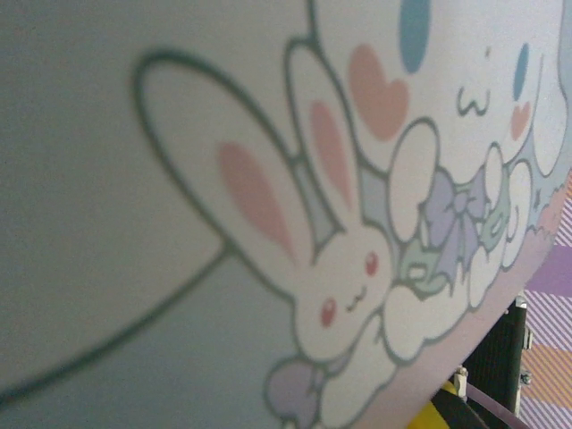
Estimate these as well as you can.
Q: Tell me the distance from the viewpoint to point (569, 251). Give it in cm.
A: approximately 61.0 cm
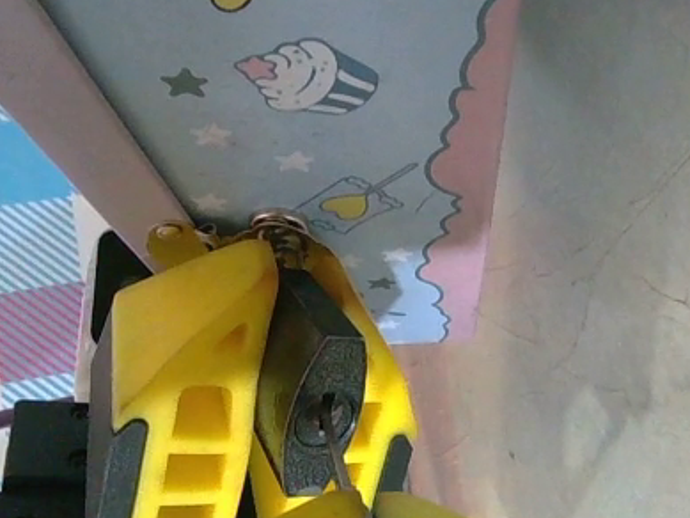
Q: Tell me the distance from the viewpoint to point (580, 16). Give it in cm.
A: approximately 16.9 cm
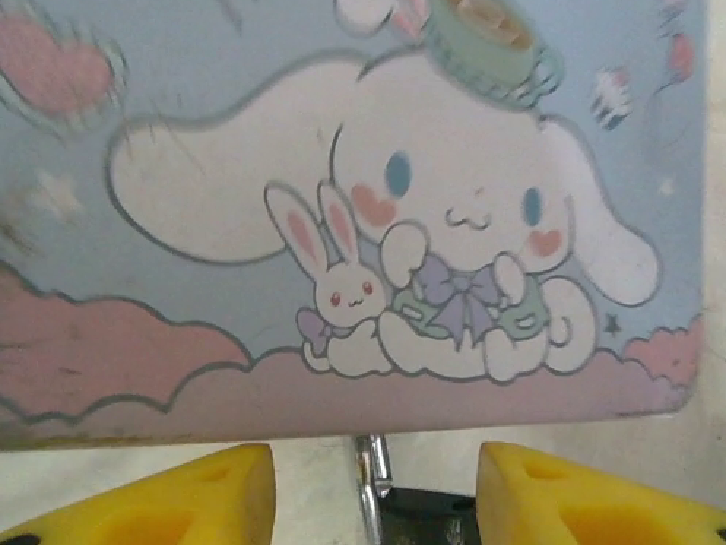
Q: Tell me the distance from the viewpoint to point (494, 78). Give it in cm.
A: approximately 11.9 cm
